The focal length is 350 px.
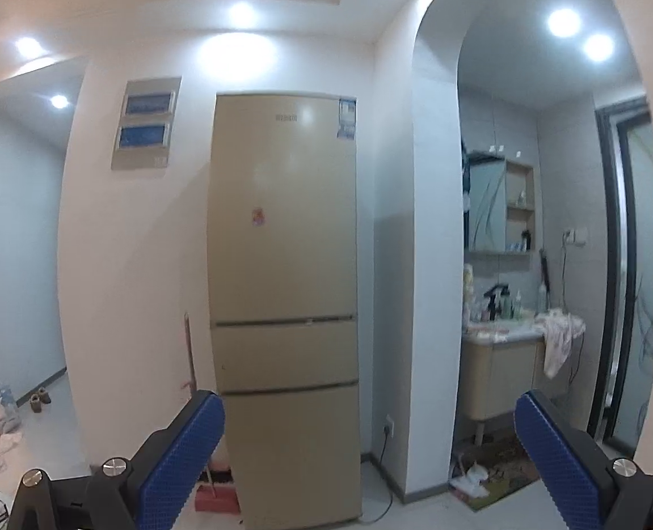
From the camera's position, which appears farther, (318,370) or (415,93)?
(415,93)

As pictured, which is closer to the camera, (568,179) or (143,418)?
(143,418)

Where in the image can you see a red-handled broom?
[192, 364]

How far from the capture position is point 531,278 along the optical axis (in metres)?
1.972

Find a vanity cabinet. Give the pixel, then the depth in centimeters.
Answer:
(502, 374), 142.8 centimeters

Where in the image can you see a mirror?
[486, 210]

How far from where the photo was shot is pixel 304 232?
3.868ft

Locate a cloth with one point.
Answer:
[561,334]

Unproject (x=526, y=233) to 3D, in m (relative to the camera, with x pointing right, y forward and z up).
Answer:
(1.273, 1.971, 0.222)

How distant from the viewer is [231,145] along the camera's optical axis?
3.679ft

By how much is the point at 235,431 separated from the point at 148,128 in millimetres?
1459

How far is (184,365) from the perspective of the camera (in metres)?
1.528

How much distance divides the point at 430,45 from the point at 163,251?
1.548m

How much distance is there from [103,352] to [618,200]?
9.539 ft

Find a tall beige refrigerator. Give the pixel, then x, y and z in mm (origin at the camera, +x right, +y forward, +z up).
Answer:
(283, 306), at (-144, 1163, -137)

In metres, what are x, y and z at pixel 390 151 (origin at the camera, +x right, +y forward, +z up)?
(0.289, 1.572, 0.541)

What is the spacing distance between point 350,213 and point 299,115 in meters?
0.403

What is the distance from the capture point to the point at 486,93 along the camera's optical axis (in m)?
1.942

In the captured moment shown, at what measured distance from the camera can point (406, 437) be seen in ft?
4.527

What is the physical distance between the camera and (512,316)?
1892 millimetres

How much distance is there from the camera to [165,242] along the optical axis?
1.536 meters
